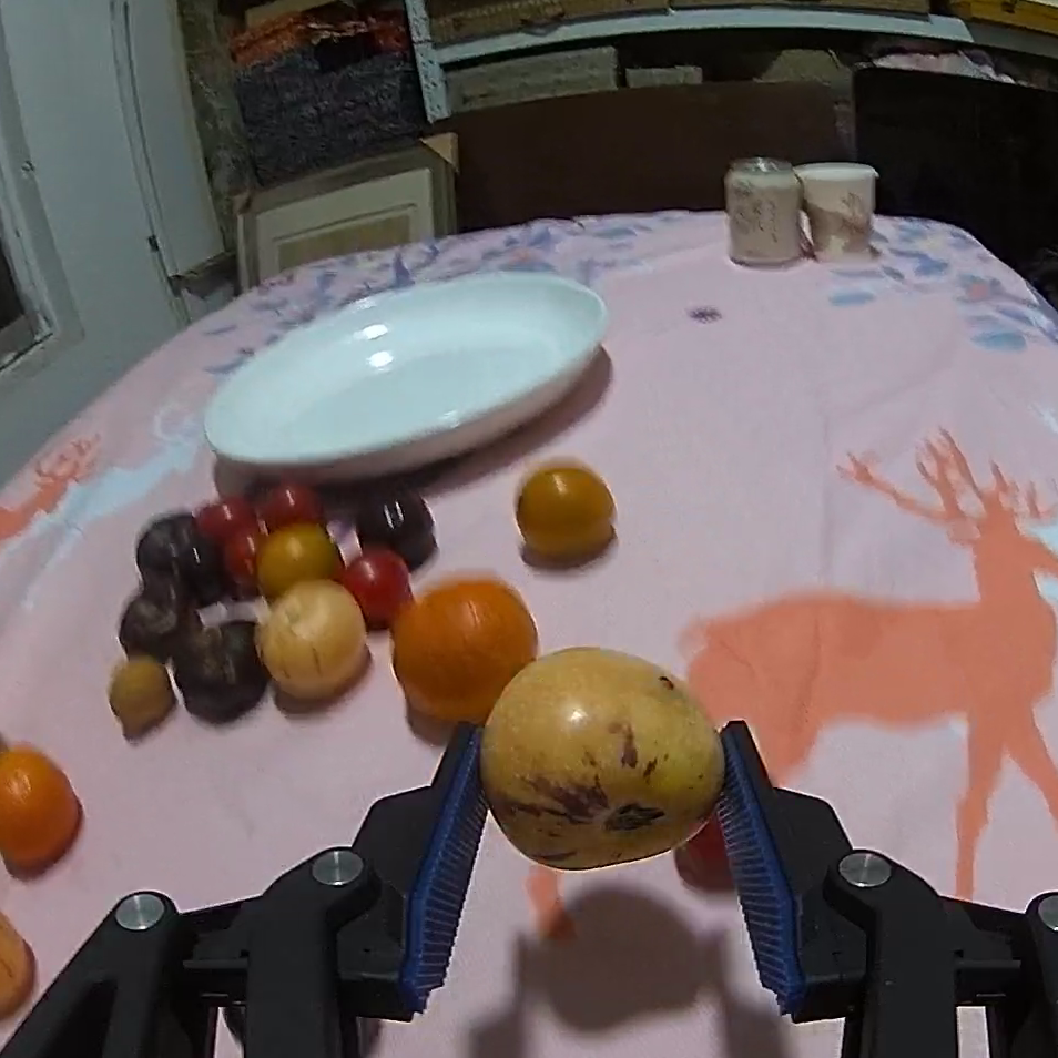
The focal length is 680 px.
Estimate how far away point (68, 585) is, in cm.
30.3
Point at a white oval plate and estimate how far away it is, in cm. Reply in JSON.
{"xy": [424, 374], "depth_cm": 42.5}
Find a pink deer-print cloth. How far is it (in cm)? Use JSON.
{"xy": [911, 539], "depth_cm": 25.5}
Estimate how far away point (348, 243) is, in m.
1.418
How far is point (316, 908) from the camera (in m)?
0.068
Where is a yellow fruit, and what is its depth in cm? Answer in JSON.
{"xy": [602, 760], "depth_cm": 10.1}
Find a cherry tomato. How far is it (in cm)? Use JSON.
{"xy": [375, 575], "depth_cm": 24.8}
